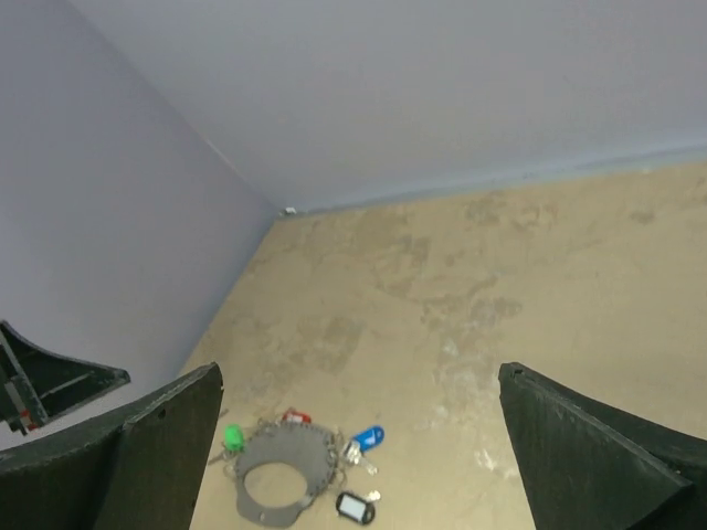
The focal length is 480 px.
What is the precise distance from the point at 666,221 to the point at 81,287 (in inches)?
32.57

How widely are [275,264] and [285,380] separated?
0.28 m

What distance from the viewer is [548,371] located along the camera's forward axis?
43.9cm

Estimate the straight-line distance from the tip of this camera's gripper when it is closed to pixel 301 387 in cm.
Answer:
51.2

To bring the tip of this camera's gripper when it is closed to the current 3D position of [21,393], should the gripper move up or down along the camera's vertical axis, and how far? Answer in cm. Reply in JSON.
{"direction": "down", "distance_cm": 8.3}

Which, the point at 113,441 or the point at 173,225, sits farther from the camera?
the point at 173,225

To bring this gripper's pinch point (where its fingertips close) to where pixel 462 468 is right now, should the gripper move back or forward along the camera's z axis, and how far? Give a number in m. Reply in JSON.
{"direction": "forward", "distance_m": 0.285}

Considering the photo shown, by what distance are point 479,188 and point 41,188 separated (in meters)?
0.67

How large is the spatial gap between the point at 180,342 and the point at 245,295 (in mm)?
152

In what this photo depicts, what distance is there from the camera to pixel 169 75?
2.702 ft

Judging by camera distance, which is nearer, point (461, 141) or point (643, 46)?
point (643, 46)

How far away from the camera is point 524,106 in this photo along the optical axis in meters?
0.56

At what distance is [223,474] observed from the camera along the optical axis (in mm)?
624

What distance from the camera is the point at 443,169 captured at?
2.328 feet

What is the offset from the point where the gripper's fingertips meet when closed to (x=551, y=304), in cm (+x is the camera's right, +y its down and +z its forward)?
(19.9, 1.2, 33.3)

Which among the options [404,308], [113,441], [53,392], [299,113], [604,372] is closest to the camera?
[113,441]

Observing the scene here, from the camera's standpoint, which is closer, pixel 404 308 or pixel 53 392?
pixel 53 392

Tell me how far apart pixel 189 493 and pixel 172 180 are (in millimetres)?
862

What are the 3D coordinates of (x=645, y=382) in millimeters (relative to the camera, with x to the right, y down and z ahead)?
(239, 96, 381)

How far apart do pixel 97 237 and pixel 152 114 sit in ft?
0.81

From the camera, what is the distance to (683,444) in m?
0.07

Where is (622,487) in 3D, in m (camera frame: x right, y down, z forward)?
(0.043, 0.036, 0.075)

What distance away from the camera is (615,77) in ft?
1.59

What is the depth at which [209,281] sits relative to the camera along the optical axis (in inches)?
37.09

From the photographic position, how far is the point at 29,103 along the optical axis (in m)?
0.75

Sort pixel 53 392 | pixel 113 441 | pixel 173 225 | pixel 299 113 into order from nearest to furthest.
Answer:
pixel 113 441, pixel 53 392, pixel 299 113, pixel 173 225

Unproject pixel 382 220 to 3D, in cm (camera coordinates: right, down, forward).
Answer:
(4.7, -7.1, 76.5)
